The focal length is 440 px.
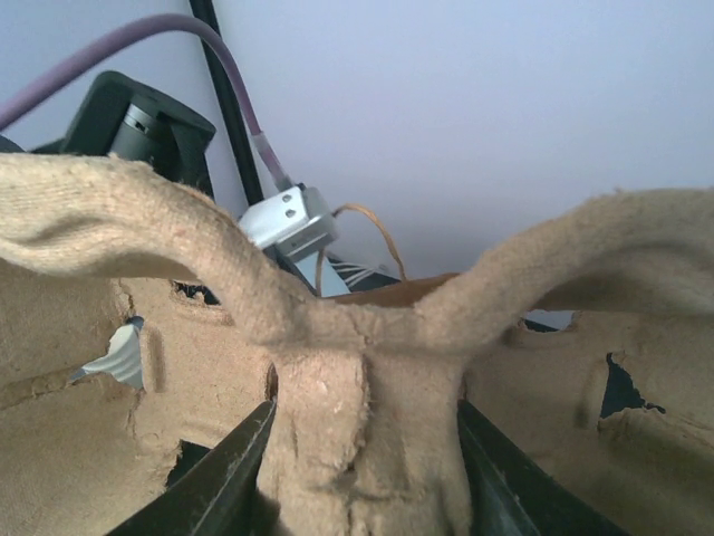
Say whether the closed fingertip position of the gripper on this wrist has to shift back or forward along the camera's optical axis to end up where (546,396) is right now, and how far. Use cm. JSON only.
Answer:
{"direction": "forward", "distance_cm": 2.2}

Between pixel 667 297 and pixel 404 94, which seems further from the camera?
pixel 404 94

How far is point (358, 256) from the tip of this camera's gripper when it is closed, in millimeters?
842

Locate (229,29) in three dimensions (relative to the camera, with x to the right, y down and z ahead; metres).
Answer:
(-0.224, -0.435, 0.786)

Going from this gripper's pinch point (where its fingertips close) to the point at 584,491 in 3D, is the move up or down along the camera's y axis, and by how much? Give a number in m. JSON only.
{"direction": "down", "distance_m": 0.030}

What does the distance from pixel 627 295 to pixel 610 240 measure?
1.13 inches

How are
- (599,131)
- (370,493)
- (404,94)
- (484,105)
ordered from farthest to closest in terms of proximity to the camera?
1. (404,94)
2. (484,105)
3. (599,131)
4. (370,493)

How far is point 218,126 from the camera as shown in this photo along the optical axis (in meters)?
0.911

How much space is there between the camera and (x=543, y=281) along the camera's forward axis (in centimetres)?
6.4

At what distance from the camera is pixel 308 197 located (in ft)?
0.984

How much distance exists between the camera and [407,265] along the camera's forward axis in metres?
0.866

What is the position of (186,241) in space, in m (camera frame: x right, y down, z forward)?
(-0.024, -0.004, 0.063)

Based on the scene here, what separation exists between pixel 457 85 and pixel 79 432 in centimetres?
61.7

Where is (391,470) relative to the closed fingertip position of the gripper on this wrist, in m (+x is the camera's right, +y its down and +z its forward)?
(0.003, -0.003, -0.030)

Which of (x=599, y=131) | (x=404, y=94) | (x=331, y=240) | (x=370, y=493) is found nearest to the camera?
(x=370, y=493)

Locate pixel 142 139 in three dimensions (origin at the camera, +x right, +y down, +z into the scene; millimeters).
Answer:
(-120, -75, 248)

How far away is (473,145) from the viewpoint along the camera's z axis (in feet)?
2.117

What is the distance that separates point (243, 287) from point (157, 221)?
16 mm

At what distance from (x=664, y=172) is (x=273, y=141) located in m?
0.662

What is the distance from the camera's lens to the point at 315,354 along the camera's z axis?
0.070 meters

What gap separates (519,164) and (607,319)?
56.1cm

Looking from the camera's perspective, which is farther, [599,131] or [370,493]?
[599,131]

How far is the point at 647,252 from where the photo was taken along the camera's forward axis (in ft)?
0.231

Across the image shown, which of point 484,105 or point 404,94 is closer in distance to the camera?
point 484,105

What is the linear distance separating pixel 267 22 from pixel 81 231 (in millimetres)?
783

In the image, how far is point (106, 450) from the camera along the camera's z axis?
12.3 cm

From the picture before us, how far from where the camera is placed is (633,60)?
0.484 meters
